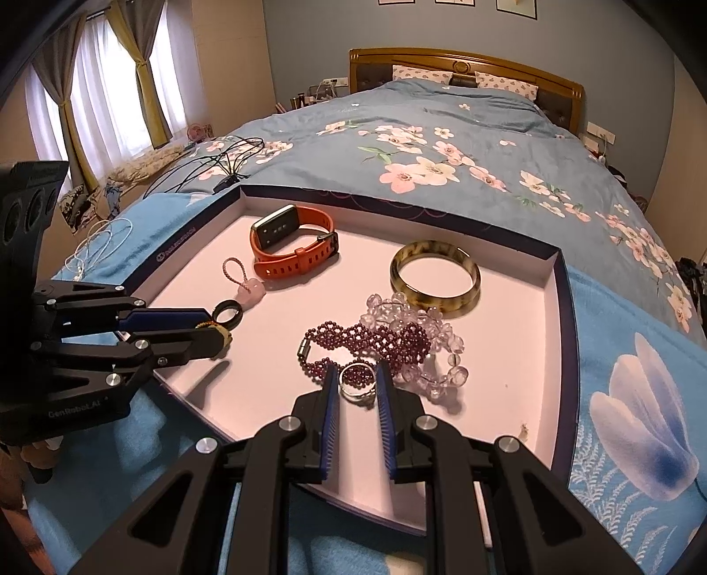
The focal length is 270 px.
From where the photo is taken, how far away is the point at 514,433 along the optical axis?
0.109 m

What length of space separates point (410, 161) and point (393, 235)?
1.036ft

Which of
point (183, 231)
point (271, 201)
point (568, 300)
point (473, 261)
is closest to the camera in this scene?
point (568, 300)

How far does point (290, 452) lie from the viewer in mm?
70

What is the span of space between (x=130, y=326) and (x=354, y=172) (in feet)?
1.329

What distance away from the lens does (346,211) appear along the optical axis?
21.4cm

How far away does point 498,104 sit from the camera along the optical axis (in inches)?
43.33

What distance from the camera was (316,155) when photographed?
472mm

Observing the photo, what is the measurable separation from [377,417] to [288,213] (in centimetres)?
16.8

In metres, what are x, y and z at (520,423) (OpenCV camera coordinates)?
(0.085, 0.060, 0.112)

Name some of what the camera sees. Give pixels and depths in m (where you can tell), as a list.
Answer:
- purple bead bracelet (376, 343)
- tray (557, 283): 0.147 m
- silver ring (356, 382)

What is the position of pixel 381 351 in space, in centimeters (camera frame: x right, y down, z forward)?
(1.3, 2.3, 13.8)

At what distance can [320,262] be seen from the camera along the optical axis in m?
0.192

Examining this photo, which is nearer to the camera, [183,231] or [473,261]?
[473,261]

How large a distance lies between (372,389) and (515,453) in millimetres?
82

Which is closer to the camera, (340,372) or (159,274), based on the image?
(340,372)

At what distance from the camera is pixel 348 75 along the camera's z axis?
1709mm

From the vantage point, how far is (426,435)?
7.2 centimetres
